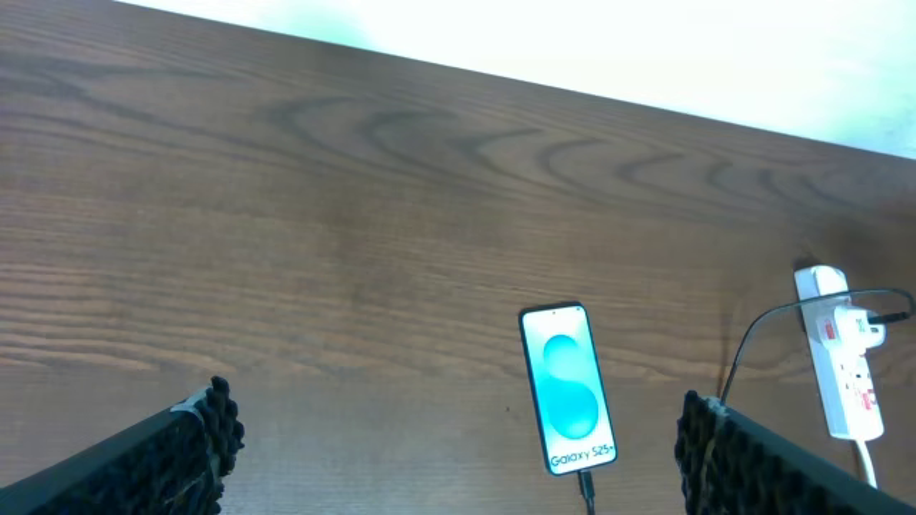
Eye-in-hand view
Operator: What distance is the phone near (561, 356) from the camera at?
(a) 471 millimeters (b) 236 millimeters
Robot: (a) 471 millimeters
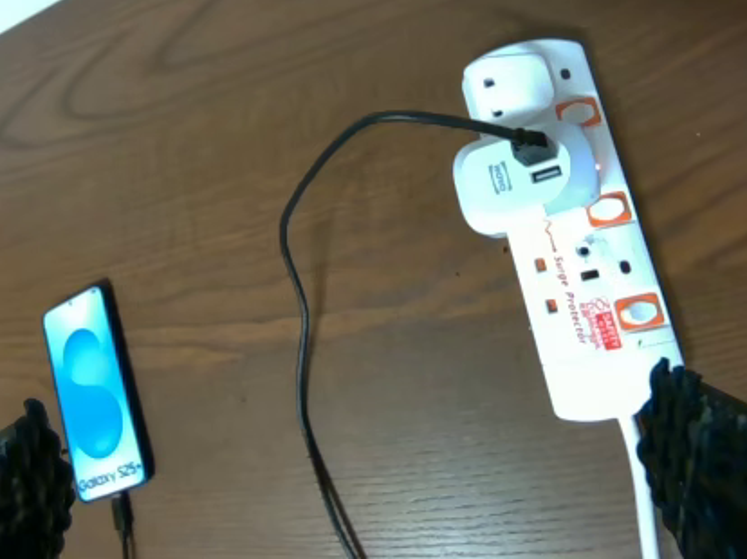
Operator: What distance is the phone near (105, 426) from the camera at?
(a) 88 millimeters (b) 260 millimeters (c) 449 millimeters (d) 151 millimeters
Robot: (c) 449 millimeters
